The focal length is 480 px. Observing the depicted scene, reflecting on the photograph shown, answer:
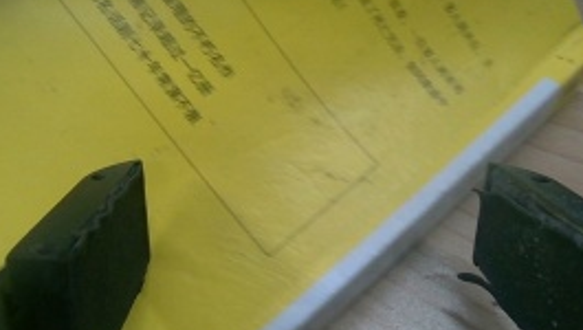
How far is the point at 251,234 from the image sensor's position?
0.313 feet

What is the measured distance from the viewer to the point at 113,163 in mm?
96

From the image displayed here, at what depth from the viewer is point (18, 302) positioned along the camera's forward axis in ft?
0.201

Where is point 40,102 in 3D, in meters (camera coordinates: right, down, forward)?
(-0.049, -0.012, 0.090)

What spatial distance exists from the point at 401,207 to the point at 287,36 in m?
0.047

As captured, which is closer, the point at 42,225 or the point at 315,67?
the point at 42,225

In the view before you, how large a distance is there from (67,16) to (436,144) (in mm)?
88

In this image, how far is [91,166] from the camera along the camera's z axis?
3.71 inches

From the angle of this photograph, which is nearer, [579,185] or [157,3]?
[157,3]

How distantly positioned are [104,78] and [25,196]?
0.092 ft

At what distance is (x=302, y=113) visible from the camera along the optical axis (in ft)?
0.344

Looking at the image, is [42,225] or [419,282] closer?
[42,225]

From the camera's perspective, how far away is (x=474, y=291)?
111mm

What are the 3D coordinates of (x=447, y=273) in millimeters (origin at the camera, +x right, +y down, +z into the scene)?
(37, 26, 115)

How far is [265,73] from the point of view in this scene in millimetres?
106

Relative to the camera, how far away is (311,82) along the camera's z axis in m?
0.106

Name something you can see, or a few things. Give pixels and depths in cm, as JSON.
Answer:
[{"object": "yellow cover", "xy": [135, 67], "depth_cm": 9.6}]
